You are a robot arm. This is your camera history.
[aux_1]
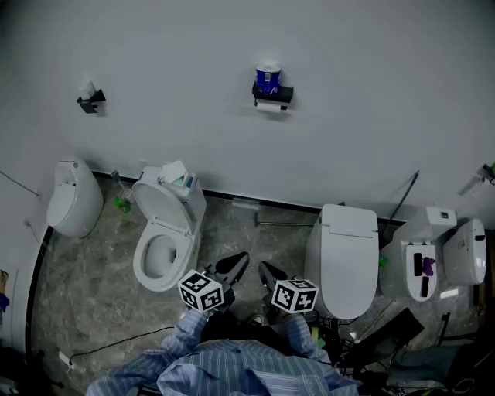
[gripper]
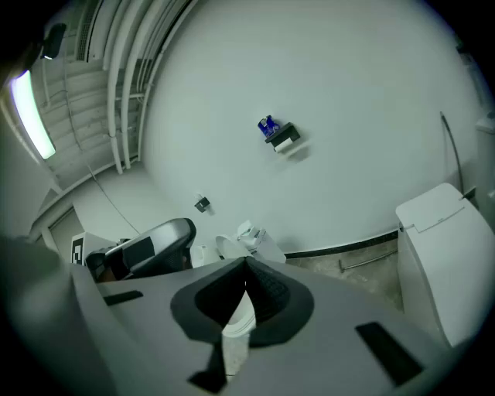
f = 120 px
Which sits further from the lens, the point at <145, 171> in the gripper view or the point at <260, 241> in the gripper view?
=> That would be the point at <145, 171> in the gripper view.
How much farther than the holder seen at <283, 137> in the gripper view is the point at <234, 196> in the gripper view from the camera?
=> The gap is 46.1 centimeters.
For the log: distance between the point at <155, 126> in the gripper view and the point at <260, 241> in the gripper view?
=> They're about 180.8 centimeters apart.
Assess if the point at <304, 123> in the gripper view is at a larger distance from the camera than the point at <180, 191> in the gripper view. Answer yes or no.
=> No.
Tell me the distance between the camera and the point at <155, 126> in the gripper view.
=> Roughly 114.0 centimeters from the viewpoint.
